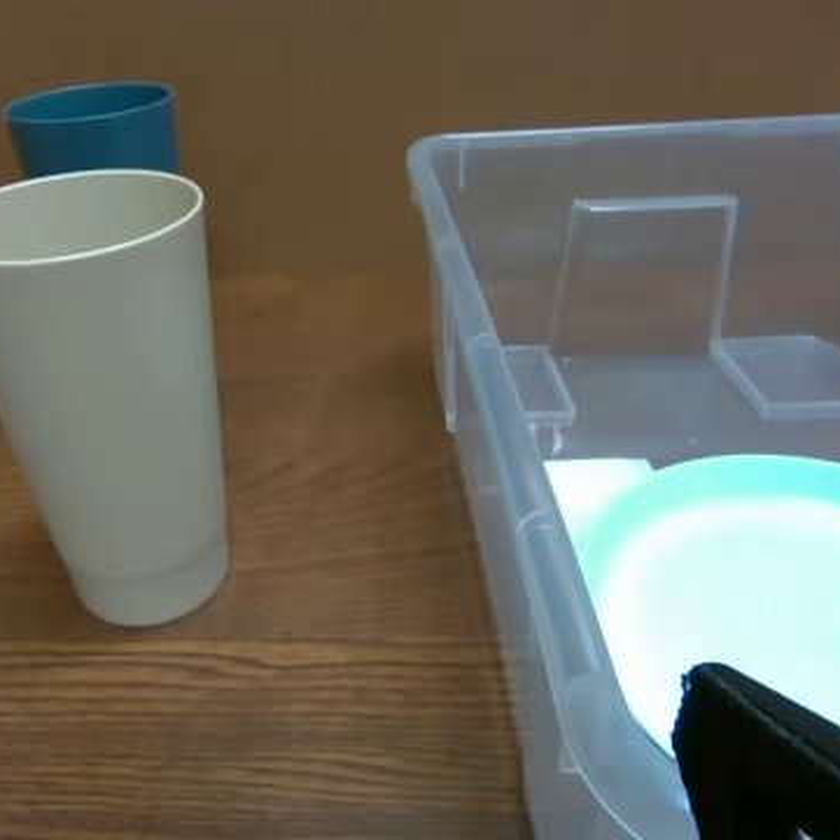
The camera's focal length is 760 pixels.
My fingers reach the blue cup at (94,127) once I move 107 millimetres to the left, 39 millimetres up and 325 millimetres forward.
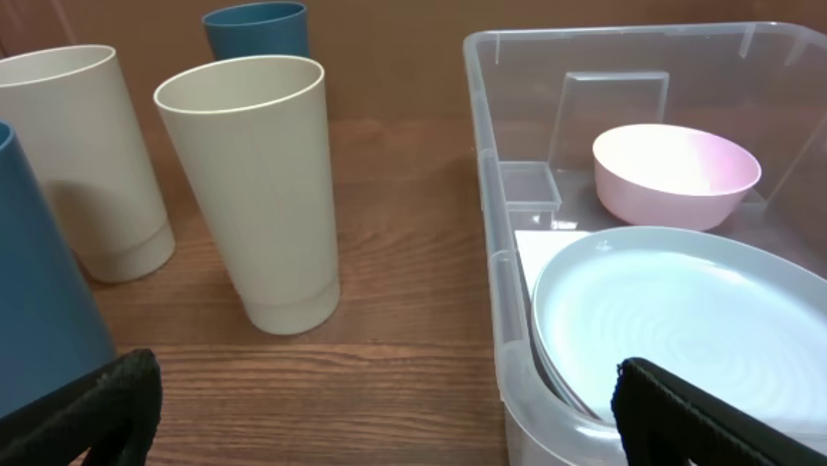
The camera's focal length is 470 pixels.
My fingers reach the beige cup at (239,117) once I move 70 millimetres to the left, 16 millimetres up and 141 millimetres forward.
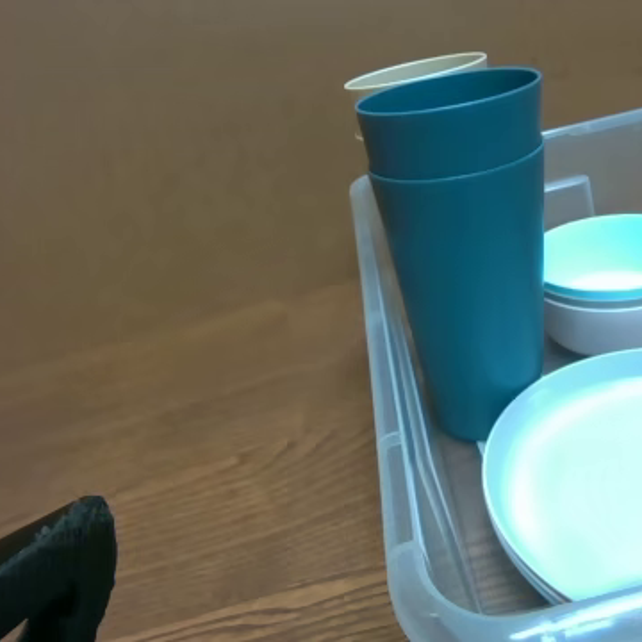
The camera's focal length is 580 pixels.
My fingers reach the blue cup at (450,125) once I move 20 millimetres to the right, 40 millimetres up and 184 millimetres forward.
